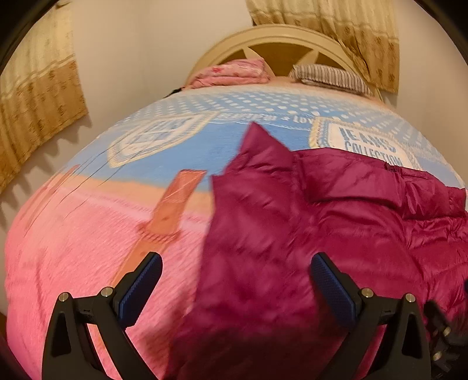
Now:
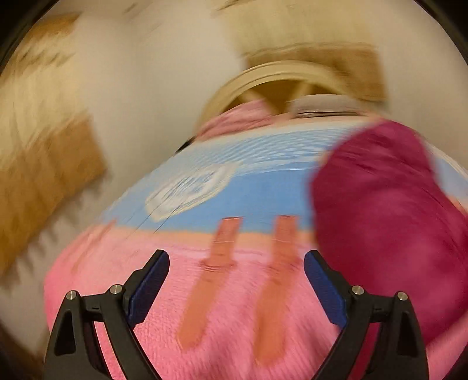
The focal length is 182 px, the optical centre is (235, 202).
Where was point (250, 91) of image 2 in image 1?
[251, 48]
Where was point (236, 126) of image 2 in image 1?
[227, 79]
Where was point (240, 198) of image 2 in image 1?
[208, 149]
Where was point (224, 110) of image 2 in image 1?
[219, 63]
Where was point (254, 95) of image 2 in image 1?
[254, 53]
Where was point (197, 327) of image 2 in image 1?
hidden
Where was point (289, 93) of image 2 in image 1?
[293, 60]
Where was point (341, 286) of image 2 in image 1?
on the gripper
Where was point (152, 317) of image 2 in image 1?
[78, 291]
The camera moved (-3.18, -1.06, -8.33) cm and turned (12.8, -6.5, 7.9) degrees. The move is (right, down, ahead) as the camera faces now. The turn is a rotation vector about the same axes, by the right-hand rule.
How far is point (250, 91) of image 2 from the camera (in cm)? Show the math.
Same point in image 1: (251, 48)
Lens distortion: too large to triangulate
Depth by eye ≈ 147.7 cm
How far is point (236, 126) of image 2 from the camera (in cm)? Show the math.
Same point in image 1: (227, 79)
Lens distortion: too large to triangulate
Depth by eye ≈ 126.2 cm
